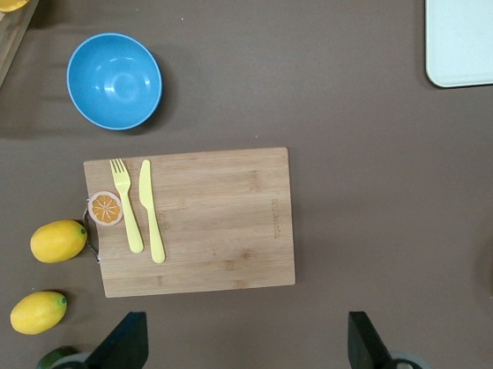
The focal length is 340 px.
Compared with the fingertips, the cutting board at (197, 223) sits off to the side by eleven centimetres left.
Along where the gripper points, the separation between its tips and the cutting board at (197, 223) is forty centimetres.
